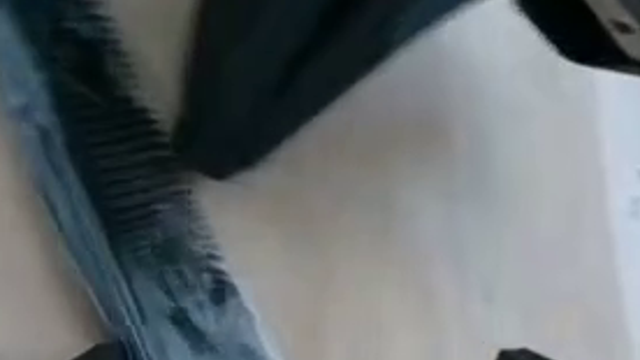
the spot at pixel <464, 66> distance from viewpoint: 8.3 in
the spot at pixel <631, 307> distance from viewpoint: 8.7 in
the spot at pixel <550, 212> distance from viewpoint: 8.3 in
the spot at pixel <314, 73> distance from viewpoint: 4.8 in
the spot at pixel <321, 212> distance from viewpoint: 6.0 in
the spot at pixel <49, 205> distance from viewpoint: 4.4 in
